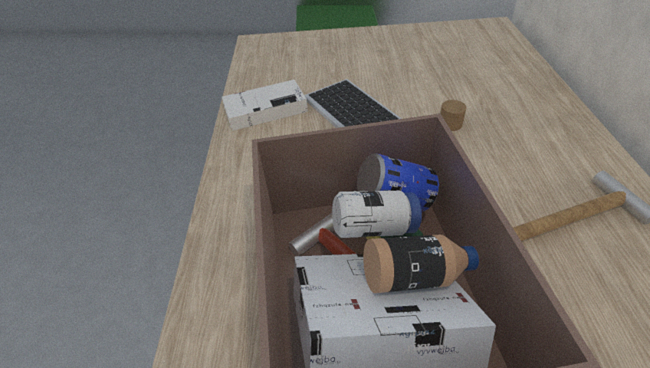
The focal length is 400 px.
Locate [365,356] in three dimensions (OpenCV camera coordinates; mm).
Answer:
(41, 176, 408)

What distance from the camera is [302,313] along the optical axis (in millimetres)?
463

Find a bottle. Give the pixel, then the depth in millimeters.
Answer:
[415,262], 452 millimeters

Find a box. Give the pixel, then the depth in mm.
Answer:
(384, 320), 424 mm

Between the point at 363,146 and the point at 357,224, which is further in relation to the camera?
the point at 363,146

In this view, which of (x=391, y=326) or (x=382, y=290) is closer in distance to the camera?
(x=391, y=326)

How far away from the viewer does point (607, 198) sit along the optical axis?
26.85 inches

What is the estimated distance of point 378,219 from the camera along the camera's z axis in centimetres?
51.9

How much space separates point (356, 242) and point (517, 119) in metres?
0.497

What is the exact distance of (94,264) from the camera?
154.4cm

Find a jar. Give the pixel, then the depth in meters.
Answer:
[375,213], 0.518 meters

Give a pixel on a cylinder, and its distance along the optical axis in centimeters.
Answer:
[453,113], 84.4 centimeters

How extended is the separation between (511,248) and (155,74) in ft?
8.549

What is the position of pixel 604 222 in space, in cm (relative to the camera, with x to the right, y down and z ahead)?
(47.3, 6.5, 67.8)

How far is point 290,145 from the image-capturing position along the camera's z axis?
62.5cm

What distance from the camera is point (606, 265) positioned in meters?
0.620

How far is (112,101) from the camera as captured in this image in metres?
2.379

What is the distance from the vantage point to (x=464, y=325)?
0.423 m

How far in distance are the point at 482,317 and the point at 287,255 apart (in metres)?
0.325

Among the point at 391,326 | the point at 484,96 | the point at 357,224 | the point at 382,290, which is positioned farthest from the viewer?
the point at 484,96

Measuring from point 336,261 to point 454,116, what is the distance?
468 millimetres
